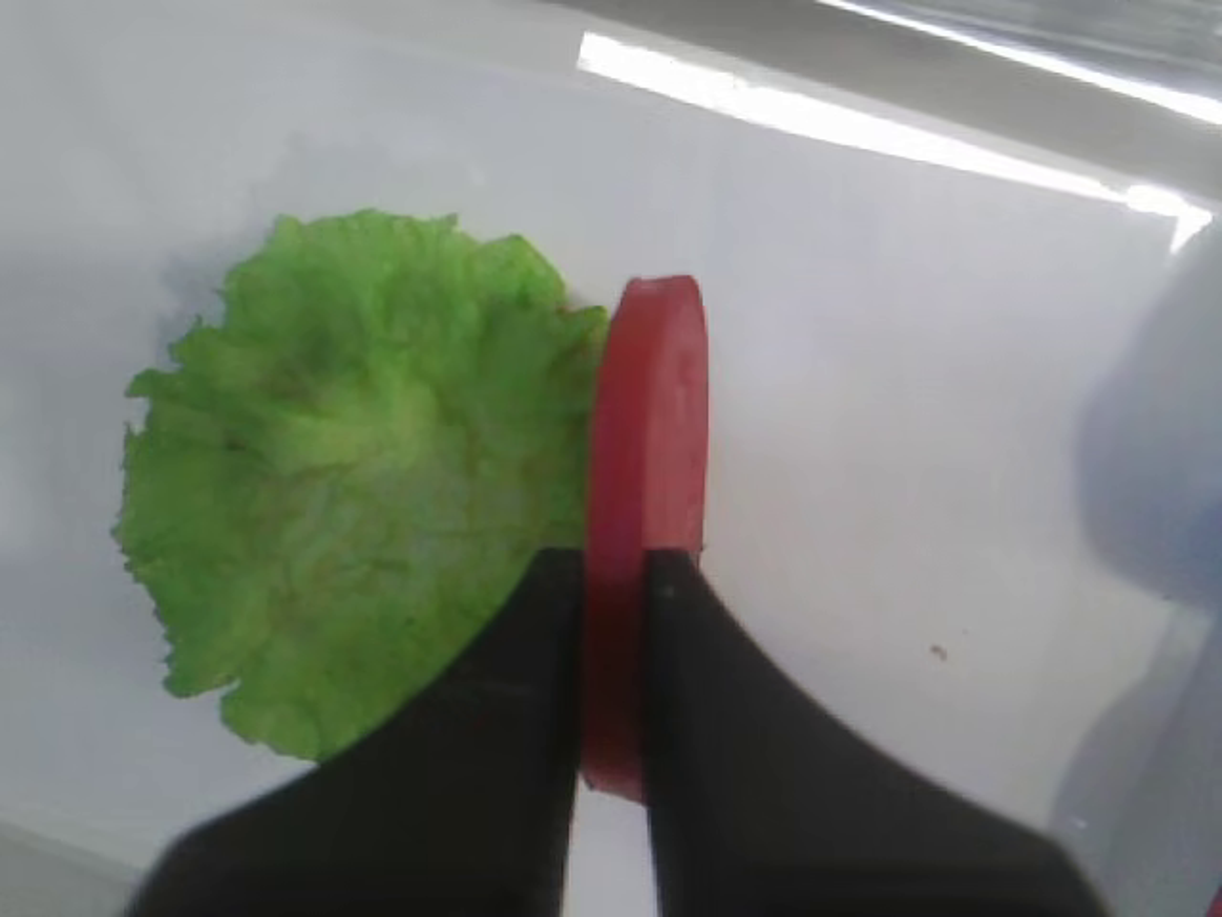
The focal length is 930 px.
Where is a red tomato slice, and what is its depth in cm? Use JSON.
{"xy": [644, 478], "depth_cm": 11.3}
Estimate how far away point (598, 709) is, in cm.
11.0
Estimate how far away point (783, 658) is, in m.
0.216
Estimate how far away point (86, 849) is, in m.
0.244
